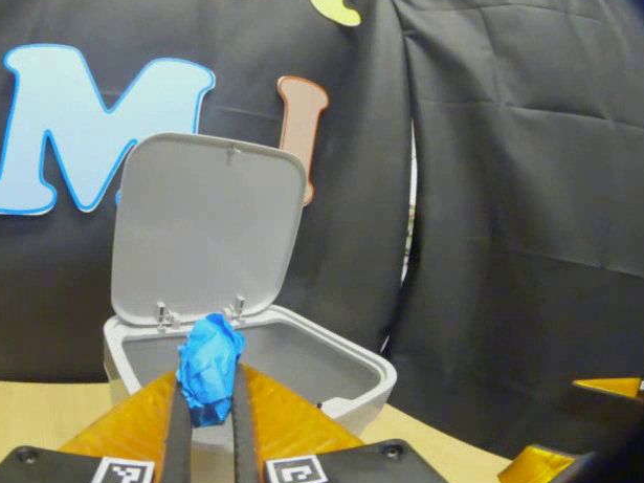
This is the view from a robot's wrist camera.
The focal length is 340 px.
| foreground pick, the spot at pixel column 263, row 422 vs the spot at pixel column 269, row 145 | spot at pixel column 263, row 422 |
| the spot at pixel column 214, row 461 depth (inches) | 5.7 |
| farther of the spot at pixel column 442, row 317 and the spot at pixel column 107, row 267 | spot at pixel column 442, row 317 |
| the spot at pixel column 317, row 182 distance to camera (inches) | 32.0 |
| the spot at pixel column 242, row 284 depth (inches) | 15.2 |
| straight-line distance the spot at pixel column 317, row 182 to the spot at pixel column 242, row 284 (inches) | 19.3 |
